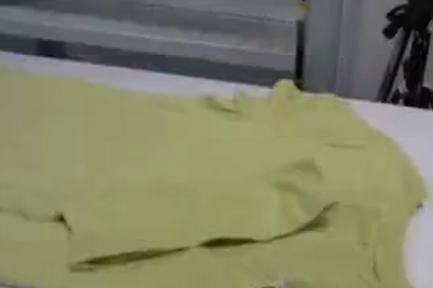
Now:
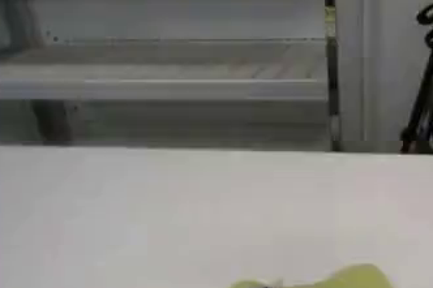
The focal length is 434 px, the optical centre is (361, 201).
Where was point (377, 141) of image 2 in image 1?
hidden
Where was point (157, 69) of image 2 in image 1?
[156, 29]
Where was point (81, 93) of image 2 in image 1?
[88, 39]
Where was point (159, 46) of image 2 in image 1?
[161, 11]
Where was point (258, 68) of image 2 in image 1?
[244, 39]
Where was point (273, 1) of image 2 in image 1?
out of view
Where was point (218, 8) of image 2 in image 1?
out of view
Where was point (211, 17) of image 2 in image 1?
out of view
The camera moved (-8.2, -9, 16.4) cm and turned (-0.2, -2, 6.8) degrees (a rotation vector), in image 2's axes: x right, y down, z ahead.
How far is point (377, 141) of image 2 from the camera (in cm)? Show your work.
Same point in image 1: hidden, so can't triangulate
Depth by eye ~ 139.2 cm
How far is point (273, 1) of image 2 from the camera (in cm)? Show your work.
Same point in image 1: out of view, so can't triangulate
Depth by eye ~ 110.0 cm
